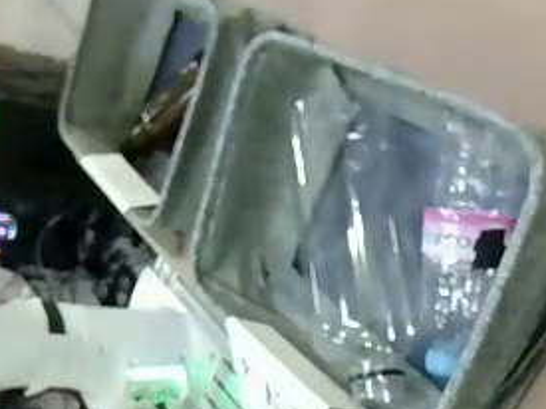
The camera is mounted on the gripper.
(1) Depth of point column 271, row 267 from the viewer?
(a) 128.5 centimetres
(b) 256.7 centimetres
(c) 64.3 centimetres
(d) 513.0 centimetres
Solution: c
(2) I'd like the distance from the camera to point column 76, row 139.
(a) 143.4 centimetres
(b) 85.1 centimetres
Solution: b
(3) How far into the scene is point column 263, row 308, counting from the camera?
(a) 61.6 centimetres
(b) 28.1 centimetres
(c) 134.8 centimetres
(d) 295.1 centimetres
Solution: a
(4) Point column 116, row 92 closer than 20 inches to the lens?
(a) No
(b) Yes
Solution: a
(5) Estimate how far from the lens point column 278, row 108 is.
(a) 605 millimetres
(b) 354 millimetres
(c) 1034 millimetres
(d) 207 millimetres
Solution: a
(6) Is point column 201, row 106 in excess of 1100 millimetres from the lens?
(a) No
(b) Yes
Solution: a
